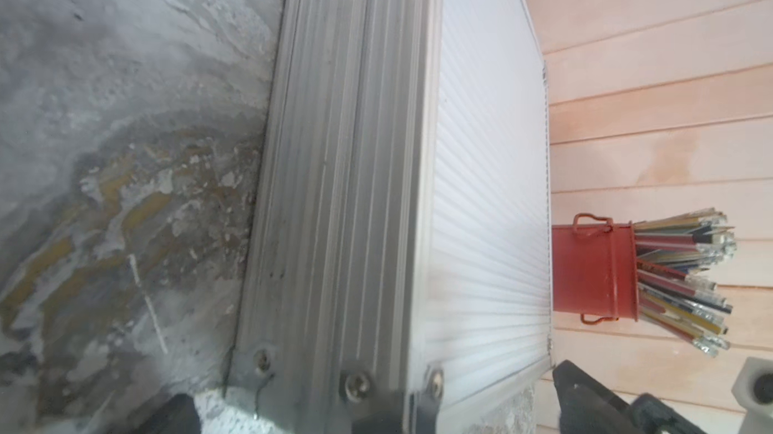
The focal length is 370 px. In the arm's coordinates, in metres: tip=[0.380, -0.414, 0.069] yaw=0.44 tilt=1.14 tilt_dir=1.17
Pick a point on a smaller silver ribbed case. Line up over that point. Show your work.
Smaller silver ribbed case: at (358, 145)
Where the gripper would land: (381, 407)
Gap right in the picture ≈ -0.006 m
Gap up in the picture ≈ 0.064 m
Picture right, in the arm's axes = (cos(yaw), sin(yaw)) = (cos(0.44), sin(0.44)) = (0.905, 0.426)
Picture up, in the arm's axes = (-sin(yaw), cos(yaw)) = (-0.426, 0.905)
Move = gap right × picture right + gap up × picture up = -0.006 × (0.905, 0.426) + 0.064 × (-0.426, 0.905) = (-0.033, 0.055) m
Target = tip + move = (0.380, -0.414) + (-0.033, 0.055) = (0.347, -0.359) m
Distance to move = √((-0.033)² + 0.055²) = 0.064 m
Lined up before moving (within 0.02 m)? 0.064 ≥ 0.02, so no
